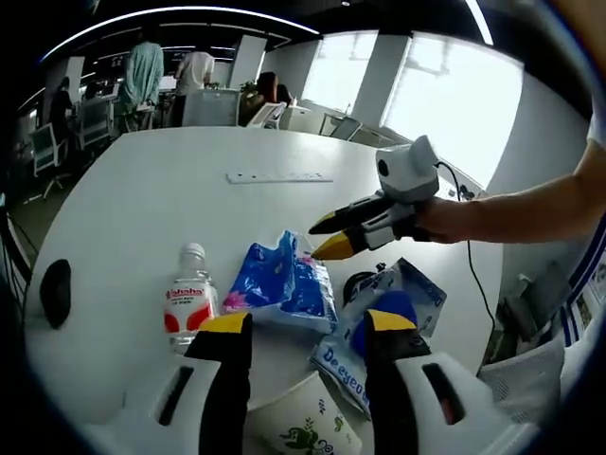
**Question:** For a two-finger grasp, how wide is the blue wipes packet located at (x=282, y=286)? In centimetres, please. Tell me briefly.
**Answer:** Just about 10.9 cm.

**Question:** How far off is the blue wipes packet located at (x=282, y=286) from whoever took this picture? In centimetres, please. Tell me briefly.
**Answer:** That's 18.9 cm.

